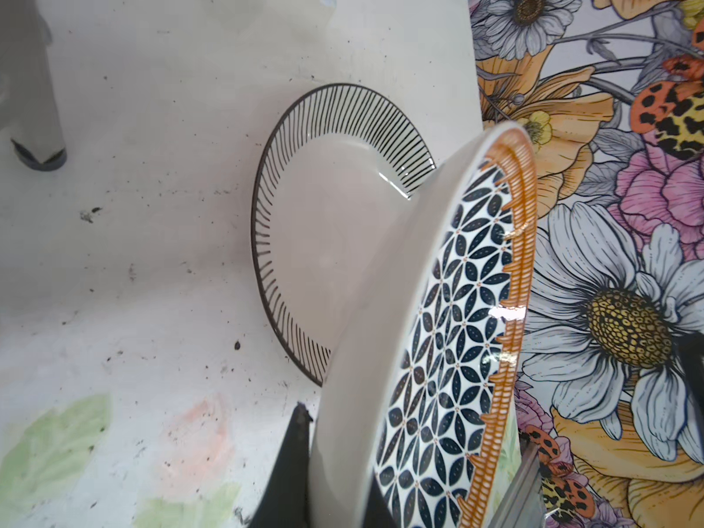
measured depth of the spot at [675, 377]:
42.4 cm.
the striped plate located at [323, 238] depth (from camera):
22.7 cm.
relative depth the spot at [424, 49] wrt the spot at [15, 454]:
24.3 cm.
